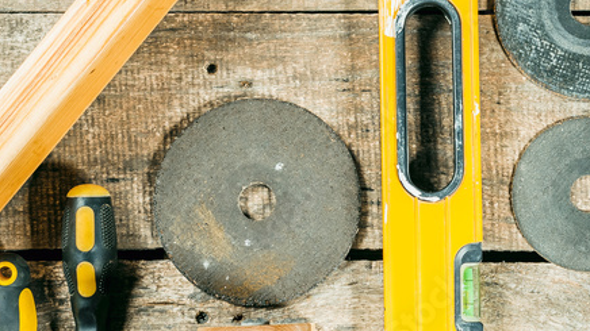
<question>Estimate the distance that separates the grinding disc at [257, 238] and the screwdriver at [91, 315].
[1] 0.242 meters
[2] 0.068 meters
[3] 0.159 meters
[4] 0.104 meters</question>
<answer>[4] 0.104 meters</answer>
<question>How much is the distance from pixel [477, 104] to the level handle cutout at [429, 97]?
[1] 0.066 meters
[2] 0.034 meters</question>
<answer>[2] 0.034 meters</answer>
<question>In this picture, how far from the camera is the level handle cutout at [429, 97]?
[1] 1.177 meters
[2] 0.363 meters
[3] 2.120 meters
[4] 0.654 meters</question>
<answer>[4] 0.654 meters</answer>
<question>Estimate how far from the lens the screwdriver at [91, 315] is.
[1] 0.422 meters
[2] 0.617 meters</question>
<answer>[2] 0.617 meters</answer>
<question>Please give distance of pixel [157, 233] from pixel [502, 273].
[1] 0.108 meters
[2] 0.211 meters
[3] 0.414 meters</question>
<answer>[2] 0.211 meters</answer>
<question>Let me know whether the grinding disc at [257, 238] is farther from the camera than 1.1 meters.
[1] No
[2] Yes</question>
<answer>[1] No</answer>
